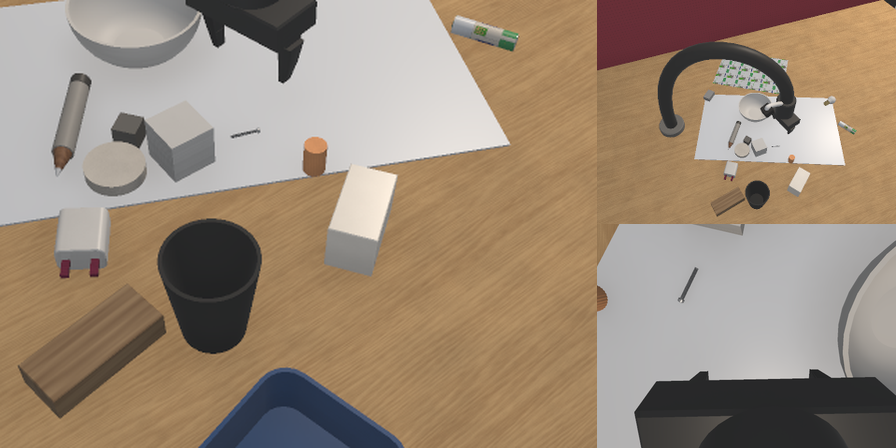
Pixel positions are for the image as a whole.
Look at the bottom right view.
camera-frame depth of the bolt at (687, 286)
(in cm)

16.3cm

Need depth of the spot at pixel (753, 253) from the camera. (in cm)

15.9cm

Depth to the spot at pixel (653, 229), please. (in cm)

15.5cm

